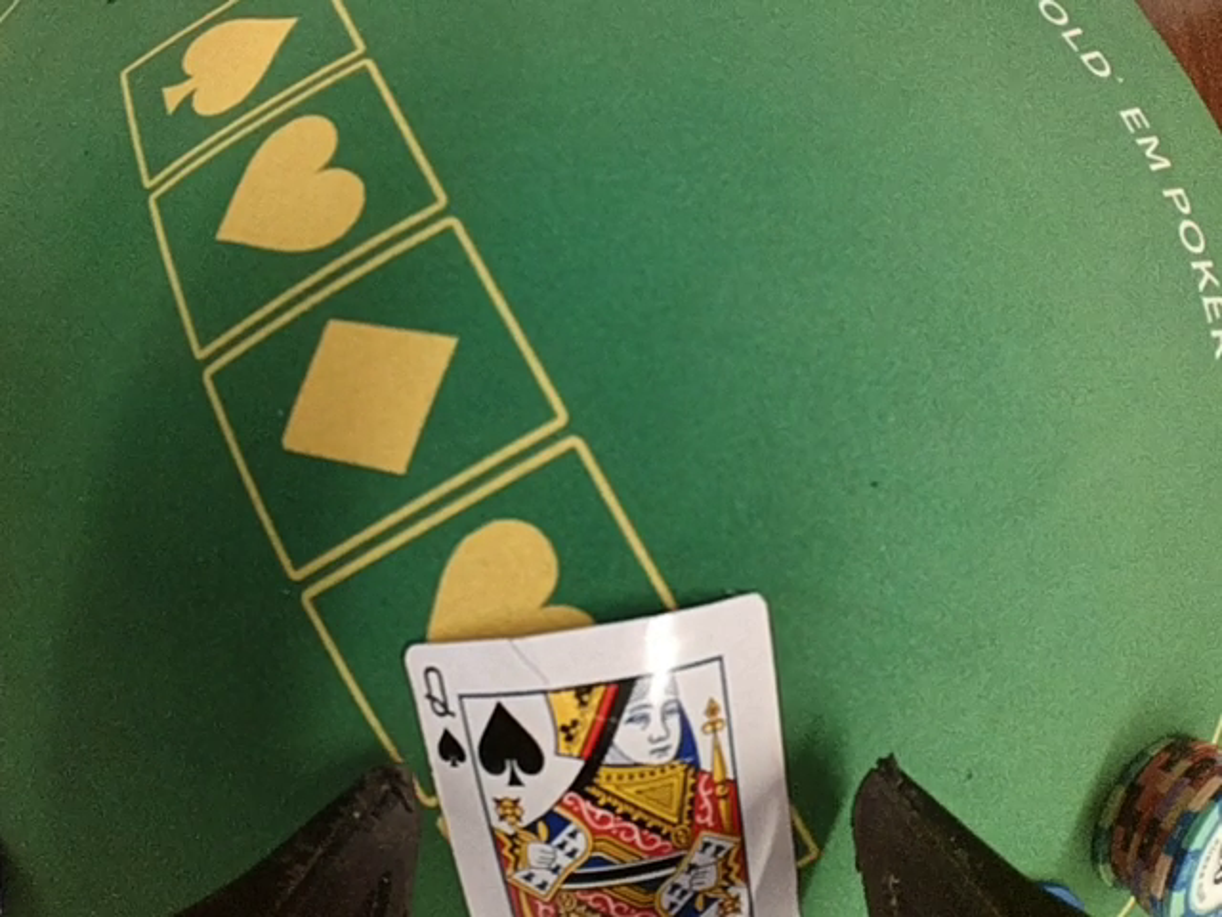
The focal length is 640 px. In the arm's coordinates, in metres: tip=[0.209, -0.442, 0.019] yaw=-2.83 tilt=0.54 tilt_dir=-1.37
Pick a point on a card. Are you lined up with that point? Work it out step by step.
Card: pixel (608, 759)
Where the gripper would land: (634, 798)
Offset right in the picture ≈ -0.004 m
Offset up in the picture ≈ 0.008 m
Picture right, in the arm's axes = (cos(yaw), sin(yaw)) = (cos(-2.83), sin(-2.83)) = (-0.952, -0.307)
Picture up, in the arm's axes = (-sin(yaw), cos(yaw)) = (0.307, -0.952)
Move = offset right × picture right + offset up × picture up = -0.004 × (-0.952, -0.307) + 0.008 × (0.307, -0.952) = (0.006, -0.006) m
New position = tip + move = (0.209, -0.442) + (0.006, -0.006) = (0.215, -0.448) m
Distance to move = √(0.006² + (-0.006)²) = 0.008 m
Lined up (within 0.02 m)? 0.008 < 0.02, so yes
